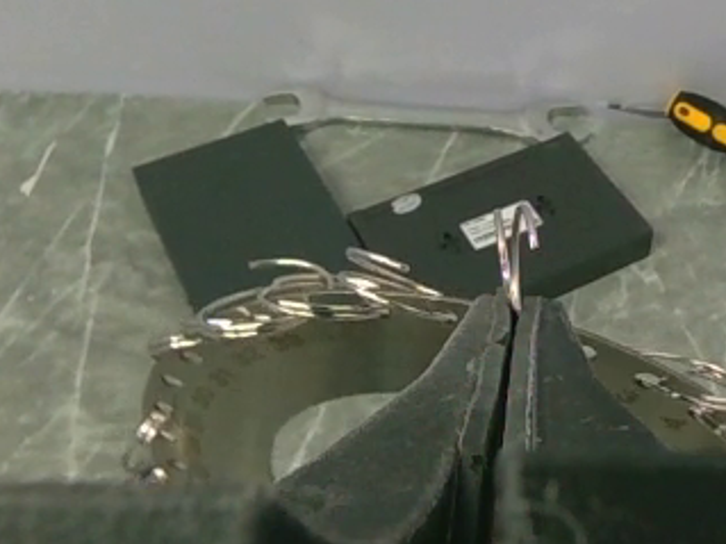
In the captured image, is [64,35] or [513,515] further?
[64,35]

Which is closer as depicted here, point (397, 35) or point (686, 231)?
point (686, 231)

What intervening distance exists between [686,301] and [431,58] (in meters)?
0.24

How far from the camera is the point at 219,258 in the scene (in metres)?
0.60

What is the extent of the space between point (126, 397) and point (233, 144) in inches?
6.85

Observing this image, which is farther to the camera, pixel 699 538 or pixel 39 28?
pixel 39 28

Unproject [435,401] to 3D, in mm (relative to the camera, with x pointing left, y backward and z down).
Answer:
(-8, -101, 13)

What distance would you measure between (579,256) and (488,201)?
6.9 cm

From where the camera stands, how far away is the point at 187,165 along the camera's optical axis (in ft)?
2.12

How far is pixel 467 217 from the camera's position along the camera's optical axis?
1.974 feet

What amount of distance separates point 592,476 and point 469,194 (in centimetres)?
58.5

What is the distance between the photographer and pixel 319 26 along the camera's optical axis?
26.51 inches

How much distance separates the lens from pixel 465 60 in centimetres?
67.7

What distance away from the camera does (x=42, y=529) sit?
0.119 feet

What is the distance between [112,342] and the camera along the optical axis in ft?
1.96

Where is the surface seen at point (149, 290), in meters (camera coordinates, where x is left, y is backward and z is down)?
(0.121, -0.619, 0.009)

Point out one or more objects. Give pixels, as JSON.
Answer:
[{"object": "keyring", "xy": [228, 399]}]

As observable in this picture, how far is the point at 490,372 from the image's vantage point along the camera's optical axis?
0.11 m
